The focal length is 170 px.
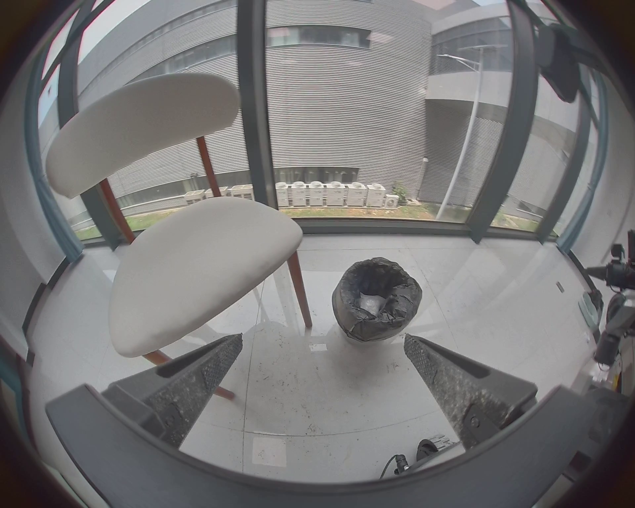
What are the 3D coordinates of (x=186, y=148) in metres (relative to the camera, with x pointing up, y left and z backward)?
(0.580, 0.714, -0.707)

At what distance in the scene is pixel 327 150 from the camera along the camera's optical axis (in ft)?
2.58

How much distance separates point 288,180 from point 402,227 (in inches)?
29.39

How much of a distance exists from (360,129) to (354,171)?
0.740 feet

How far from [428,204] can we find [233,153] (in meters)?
1.20

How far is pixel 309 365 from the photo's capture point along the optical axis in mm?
514

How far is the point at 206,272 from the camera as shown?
0.779ft

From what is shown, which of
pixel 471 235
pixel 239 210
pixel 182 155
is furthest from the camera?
pixel 471 235

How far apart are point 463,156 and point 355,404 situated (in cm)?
135.5

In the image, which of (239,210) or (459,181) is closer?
(239,210)

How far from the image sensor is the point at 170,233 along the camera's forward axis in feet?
1.02

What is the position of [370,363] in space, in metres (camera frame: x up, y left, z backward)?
(-0.374, -0.185, -0.516)

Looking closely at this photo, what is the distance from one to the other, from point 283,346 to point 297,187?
78.3 centimetres

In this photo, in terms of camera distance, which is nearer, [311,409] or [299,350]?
[311,409]

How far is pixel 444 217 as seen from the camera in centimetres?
105.0

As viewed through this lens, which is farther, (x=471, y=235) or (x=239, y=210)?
(x=471, y=235)

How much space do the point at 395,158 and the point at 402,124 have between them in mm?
190

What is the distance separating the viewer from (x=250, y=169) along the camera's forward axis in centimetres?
66.8

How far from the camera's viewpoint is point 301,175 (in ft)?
2.86

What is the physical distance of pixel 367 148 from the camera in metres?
0.78

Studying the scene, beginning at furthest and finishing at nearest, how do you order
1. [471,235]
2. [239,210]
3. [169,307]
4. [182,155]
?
1. [471,235]
2. [182,155]
3. [239,210]
4. [169,307]

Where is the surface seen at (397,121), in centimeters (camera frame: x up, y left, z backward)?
(66.6, -40.0, -67.4)

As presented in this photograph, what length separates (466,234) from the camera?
41.41 inches
